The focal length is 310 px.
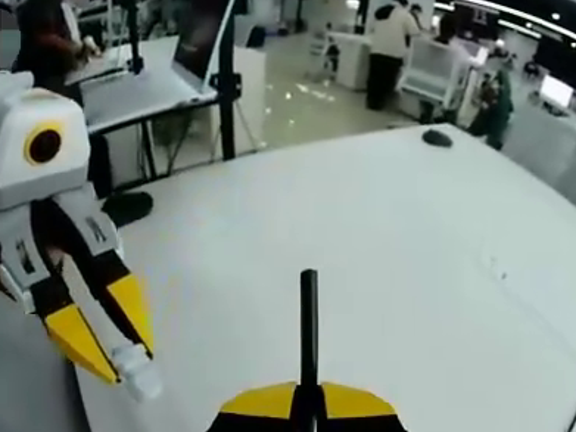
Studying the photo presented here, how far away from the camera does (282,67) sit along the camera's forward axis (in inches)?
176.66

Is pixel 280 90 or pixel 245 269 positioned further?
pixel 280 90

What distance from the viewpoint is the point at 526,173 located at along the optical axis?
0.781m

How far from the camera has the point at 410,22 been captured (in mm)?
2657

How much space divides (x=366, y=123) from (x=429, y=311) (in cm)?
297.0

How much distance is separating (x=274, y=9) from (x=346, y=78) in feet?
8.282

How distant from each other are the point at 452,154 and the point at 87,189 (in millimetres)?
870

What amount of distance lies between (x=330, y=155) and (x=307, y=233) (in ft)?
0.911

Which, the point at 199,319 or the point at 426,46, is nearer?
the point at 199,319

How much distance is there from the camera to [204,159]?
2111 millimetres

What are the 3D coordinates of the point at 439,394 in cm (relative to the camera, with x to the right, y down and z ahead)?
(16.7, 19.5, 27.4)

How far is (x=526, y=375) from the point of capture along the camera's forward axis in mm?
279

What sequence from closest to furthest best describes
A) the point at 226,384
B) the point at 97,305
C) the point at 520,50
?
the point at 226,384, the point at 97,305, the point at 520,50

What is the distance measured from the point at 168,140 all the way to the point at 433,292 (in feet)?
7.494

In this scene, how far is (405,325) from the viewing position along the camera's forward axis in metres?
0.350

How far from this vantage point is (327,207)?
1.744 ft

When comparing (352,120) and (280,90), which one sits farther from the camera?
(280,90)

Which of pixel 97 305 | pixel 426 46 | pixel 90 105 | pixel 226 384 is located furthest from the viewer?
pixel 426 46

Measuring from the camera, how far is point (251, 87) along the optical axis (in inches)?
78.25

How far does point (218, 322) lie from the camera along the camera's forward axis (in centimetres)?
33.9

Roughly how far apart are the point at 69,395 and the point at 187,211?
33.7 centimetres

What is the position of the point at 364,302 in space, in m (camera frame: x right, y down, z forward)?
(0.097, 0.109, 0.375)

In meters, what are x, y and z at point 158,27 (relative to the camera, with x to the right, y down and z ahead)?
(-2.172, -3.174, 4.202)
